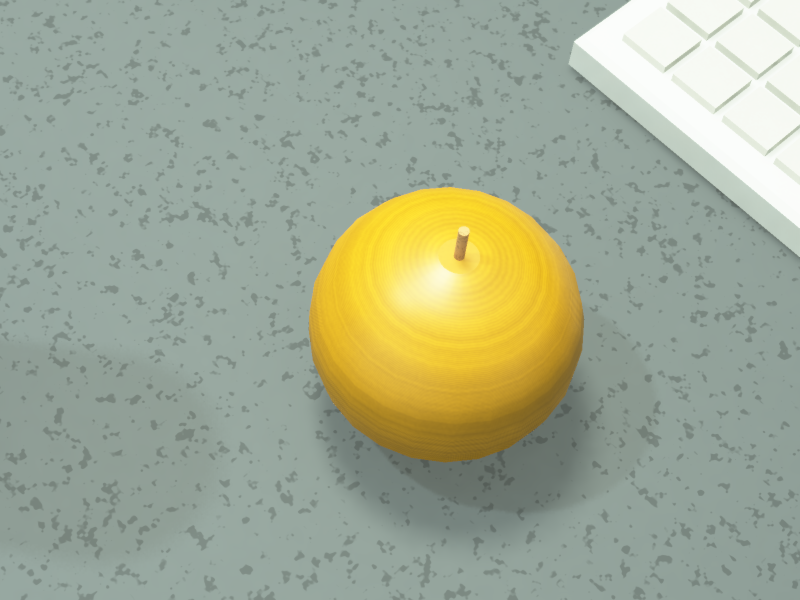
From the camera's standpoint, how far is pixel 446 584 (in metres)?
0.377

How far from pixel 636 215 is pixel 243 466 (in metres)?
0.132

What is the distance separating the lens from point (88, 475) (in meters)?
0.385

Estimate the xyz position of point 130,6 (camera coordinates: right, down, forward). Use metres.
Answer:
(-0.079, -0.086, 0.463)

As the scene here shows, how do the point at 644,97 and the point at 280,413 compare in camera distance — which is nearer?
the point at 280,413

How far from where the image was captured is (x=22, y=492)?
0.382 metres

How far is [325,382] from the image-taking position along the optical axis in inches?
14.58

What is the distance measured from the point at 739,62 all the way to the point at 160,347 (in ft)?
0.599

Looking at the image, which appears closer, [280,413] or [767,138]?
[280,413]

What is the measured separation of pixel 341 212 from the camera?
16.96 inches

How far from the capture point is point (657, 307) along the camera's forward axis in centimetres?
42.2

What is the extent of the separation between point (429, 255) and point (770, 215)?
12.3cm

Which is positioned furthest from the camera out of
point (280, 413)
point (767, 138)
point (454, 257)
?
point (767, 138)

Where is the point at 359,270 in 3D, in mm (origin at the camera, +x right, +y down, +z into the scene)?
(-9, -7, 357)

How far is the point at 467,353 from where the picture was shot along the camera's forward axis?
34.8cm

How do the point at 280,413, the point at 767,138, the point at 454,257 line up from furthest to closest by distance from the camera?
the point at 767,138 > the point at 280,413 > the point at 454,257

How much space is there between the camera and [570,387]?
1.337ft

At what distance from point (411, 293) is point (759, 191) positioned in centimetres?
12.7

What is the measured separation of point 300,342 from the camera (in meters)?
0.409

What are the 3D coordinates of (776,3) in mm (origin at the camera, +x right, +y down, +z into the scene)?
(110, -87, 459)

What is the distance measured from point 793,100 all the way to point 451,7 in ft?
0.344

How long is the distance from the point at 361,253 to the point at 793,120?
0.147 m
